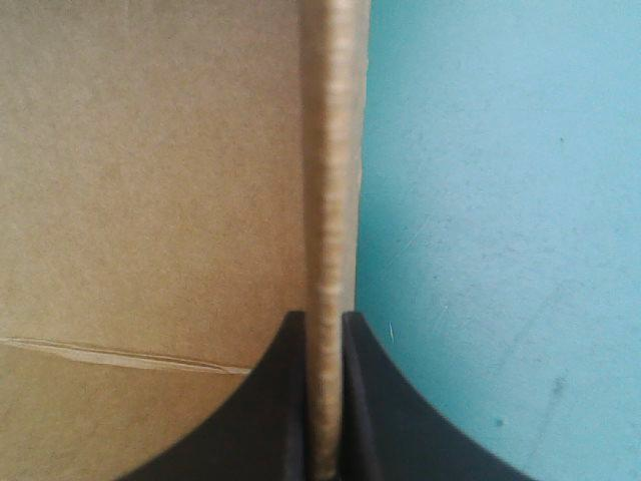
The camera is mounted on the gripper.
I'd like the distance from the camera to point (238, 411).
7.7 cm
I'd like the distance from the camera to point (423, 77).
33.2 cm
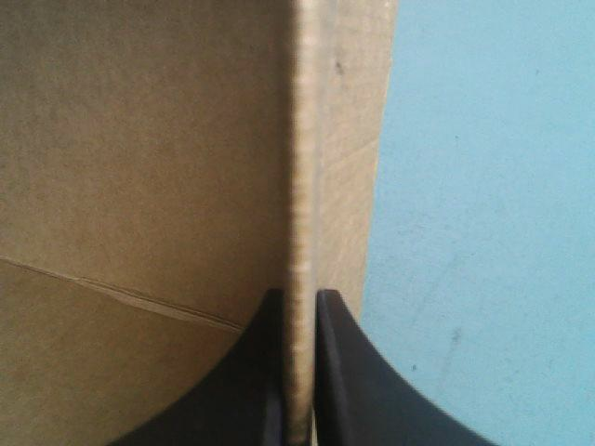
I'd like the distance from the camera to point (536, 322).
33.1 cm
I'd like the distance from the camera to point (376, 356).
8.5 cm
